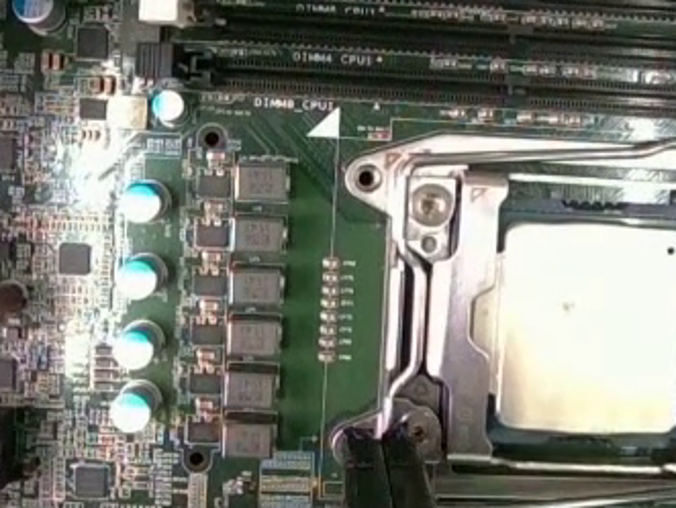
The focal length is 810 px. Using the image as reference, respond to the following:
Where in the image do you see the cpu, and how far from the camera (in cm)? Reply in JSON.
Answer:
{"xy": [593, 325], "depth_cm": 16.6}

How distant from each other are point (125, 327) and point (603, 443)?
0.103m

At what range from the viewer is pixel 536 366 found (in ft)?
0.548

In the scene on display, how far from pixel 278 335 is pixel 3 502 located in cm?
6.9

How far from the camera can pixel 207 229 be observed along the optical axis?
0.553ft

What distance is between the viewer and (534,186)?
16.8 cm

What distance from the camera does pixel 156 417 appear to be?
17.3 centimetres

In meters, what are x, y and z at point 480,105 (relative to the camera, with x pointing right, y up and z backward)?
(0.030, 0.031, -0.168)

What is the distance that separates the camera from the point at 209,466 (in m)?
0.174

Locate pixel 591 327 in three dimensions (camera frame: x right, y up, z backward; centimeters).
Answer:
(5.2, -1.5, -16.6)

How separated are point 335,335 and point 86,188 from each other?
60mm

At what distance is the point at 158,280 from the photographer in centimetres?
16.3

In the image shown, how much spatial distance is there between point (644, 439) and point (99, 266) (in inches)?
4.70

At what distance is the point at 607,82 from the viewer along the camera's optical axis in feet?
0.550

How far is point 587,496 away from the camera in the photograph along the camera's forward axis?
17.6 centimetres
